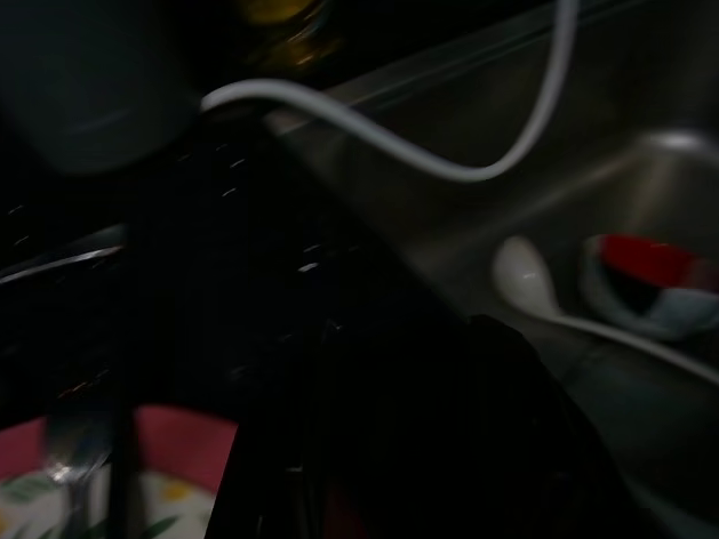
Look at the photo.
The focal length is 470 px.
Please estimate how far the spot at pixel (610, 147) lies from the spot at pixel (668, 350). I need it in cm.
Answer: 25.4 cm
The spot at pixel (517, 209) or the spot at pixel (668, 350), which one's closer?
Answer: the spot at pixel (668, 350)
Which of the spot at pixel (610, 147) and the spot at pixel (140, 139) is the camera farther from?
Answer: the spot at pixel (610, 147)
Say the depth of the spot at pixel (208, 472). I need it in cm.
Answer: 13.7 cm
